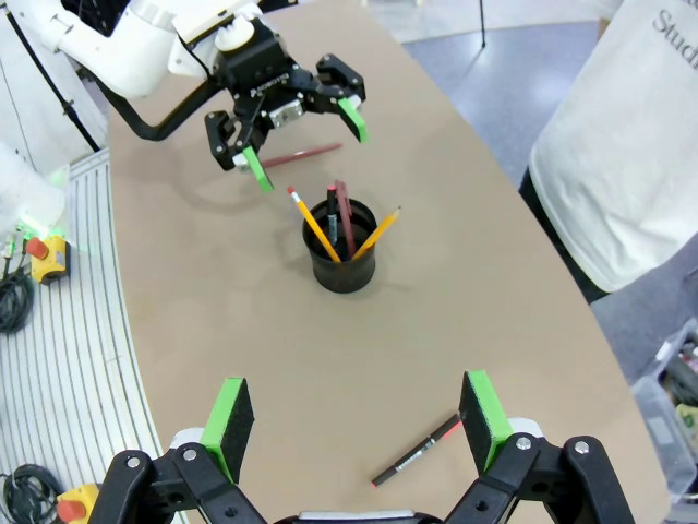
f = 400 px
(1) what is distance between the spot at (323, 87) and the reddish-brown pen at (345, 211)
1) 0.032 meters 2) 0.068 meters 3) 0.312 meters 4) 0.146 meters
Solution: 4)
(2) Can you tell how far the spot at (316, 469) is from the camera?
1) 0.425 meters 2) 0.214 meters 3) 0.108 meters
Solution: 1)
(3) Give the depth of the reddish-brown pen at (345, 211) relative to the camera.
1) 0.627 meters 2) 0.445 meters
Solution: 2)
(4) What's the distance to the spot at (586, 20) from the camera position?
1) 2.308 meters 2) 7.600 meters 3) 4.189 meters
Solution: 1)
